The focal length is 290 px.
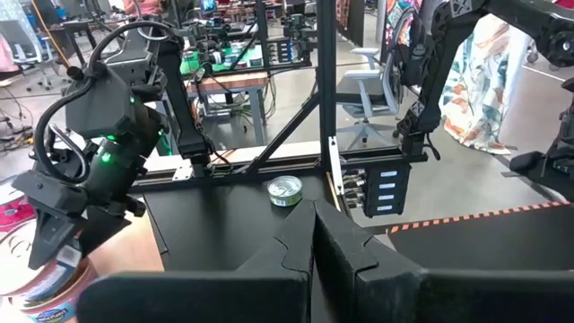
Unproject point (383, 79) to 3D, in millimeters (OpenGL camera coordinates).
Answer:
(678, 605, -2075)

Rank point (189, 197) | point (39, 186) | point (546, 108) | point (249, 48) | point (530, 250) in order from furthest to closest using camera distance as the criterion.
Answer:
point (546, 108)
point (249, 48)
point (530, 250)
point (189, 197)
point (39, 186)

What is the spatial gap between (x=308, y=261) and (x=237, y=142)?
2.543 m

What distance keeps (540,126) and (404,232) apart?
6.349 feet

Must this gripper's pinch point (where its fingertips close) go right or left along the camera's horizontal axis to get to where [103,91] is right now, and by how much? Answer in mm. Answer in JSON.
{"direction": "left", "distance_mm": 199}

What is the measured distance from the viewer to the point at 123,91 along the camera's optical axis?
296 mm

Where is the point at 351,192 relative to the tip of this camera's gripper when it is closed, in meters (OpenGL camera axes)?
(0.182, -0.069, -0.788)

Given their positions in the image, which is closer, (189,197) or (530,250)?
(189,197)

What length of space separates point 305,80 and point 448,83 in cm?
179.1

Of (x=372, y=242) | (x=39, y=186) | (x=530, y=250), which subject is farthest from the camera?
(x=530, y=250)

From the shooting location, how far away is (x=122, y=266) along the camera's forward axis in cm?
42.1

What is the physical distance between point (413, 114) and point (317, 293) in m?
0.510

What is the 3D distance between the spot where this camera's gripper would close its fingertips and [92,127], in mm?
274

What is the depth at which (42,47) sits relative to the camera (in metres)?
4.356

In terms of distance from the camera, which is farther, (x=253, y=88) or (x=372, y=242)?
(x=253, y=88)

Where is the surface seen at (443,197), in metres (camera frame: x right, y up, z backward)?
(1.037, -0.228, -1.937)

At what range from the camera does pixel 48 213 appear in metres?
0.287

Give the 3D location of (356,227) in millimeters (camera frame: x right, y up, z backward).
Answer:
(19, -18, -80)

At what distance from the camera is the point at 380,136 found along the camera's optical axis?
2.495 metres

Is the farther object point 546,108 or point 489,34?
point 546,108

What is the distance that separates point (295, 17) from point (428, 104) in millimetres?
1309

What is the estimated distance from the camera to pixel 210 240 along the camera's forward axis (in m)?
0.644

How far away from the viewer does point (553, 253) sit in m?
1.491

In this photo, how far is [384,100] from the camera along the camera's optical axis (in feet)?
6.961

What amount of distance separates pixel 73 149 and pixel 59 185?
0.218ft

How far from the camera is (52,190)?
0.890 feet

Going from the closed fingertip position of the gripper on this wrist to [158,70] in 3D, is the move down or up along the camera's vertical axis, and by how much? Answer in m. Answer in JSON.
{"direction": "up", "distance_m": 0.145}
